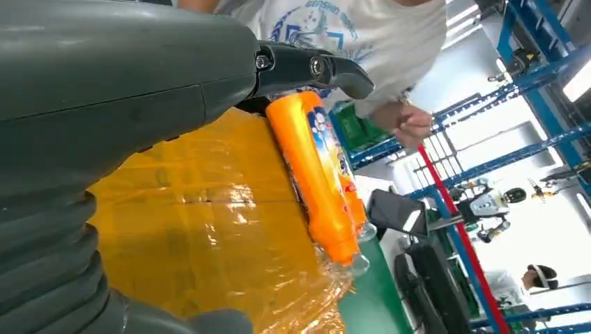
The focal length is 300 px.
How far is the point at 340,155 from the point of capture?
1.449 feet

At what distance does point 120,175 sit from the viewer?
0.224m

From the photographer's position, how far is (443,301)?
64.2cm

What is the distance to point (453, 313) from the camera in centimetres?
63.7

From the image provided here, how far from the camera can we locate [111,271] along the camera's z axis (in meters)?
0.194

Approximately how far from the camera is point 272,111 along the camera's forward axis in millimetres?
409

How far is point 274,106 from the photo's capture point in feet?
1.335

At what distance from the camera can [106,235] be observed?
0.200m
